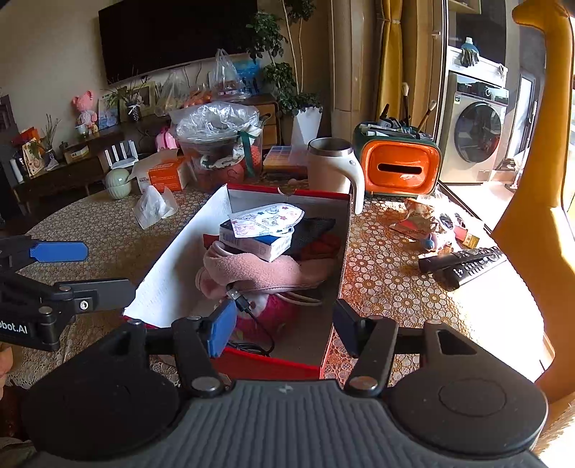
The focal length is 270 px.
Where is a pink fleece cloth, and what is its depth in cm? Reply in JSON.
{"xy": [252, 273], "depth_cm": 26.9}
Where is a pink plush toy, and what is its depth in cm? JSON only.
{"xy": [84, 103], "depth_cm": 148.9}
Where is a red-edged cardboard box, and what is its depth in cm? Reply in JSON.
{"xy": [166, 296], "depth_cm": 30.6}
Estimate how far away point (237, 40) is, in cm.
142.7
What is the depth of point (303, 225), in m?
0.345
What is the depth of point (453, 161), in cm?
156.9
